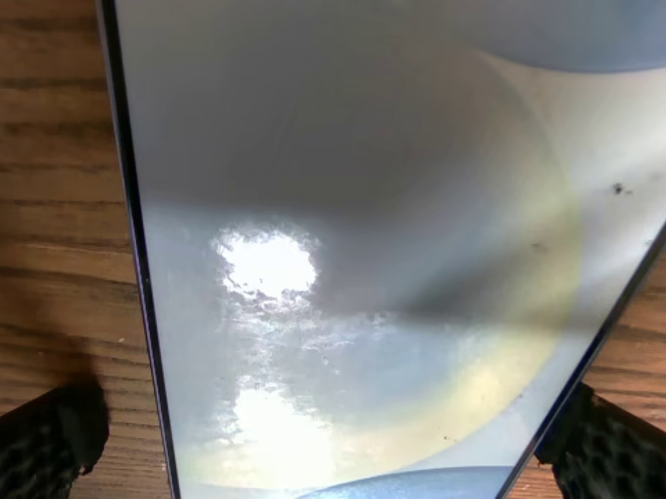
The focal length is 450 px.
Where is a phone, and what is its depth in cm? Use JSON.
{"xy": [418, 167], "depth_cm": 6.5}
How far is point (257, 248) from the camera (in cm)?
7.3
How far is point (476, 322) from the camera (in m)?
0.08
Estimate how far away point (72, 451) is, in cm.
8.6
